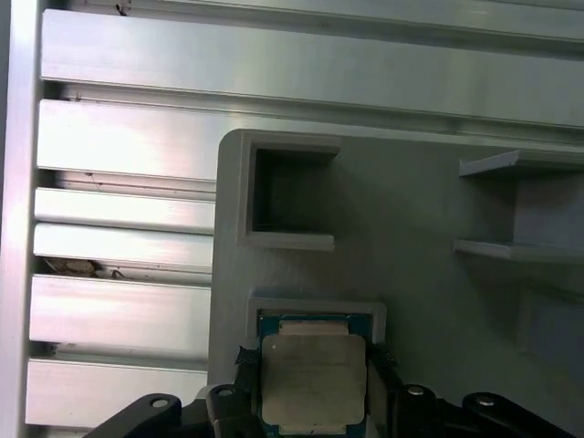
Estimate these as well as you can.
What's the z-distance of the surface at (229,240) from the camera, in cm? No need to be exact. 16
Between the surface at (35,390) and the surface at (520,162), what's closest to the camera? surface at (520,162)
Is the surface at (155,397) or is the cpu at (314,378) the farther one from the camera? cpu at (314,378)
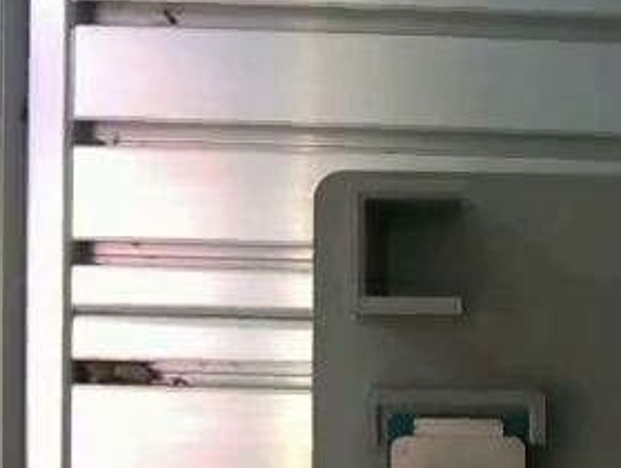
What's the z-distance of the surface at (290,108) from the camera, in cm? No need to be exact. 31
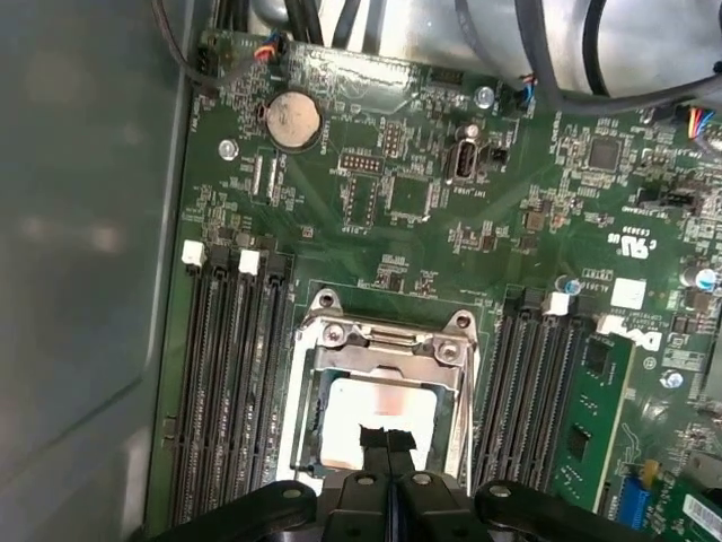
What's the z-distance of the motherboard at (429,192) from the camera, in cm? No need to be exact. 18
